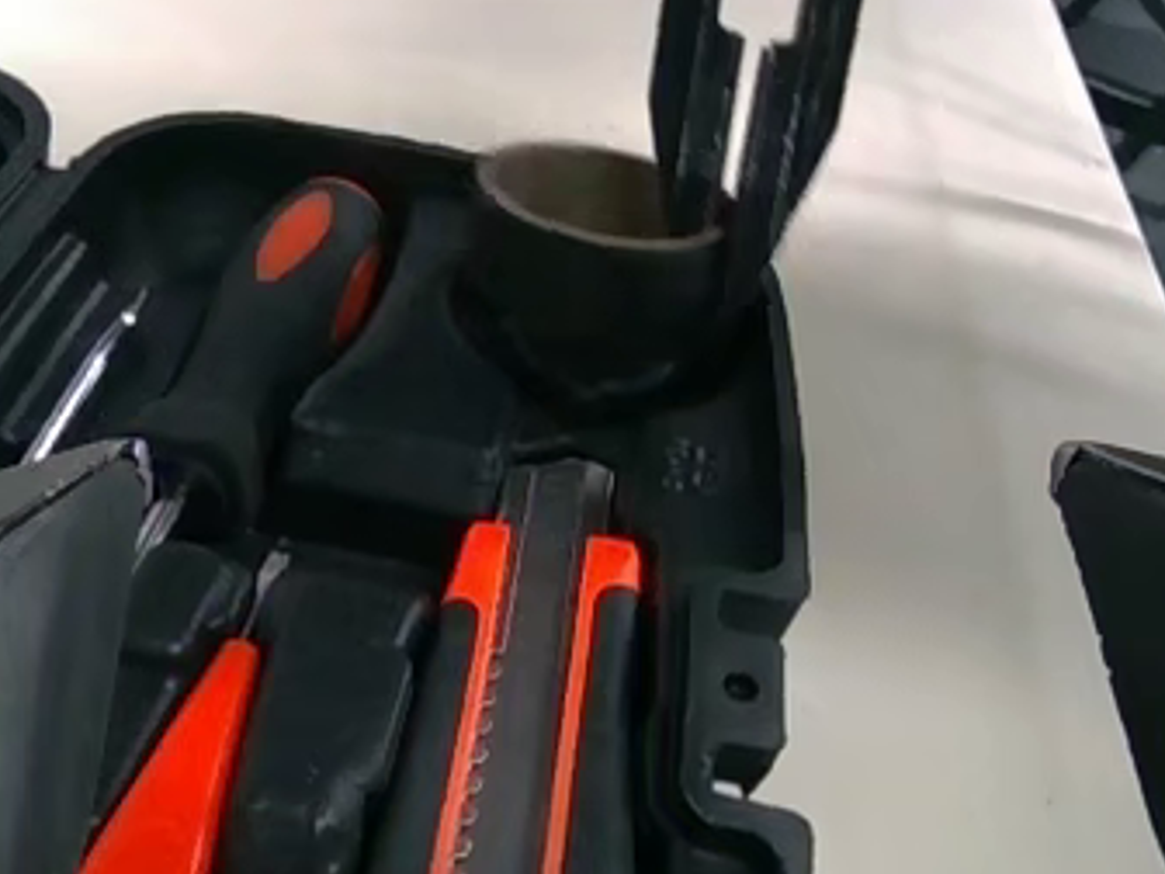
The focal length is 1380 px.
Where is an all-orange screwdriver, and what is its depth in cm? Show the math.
Pixel: (292, 303)
Opposite edges: (197, 339), (301, 396)
Apparent span = sqrt((301 - 197)^2 + (396 - 339)^2) = 119 px
Actual span: about 2.0 cm
Depth = focal length * actual span / apparent span = 1380 * 2.0 / 119 = 23.2 cm
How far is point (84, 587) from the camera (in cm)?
9.0
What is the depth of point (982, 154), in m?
0.355
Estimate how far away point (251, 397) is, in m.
0.224
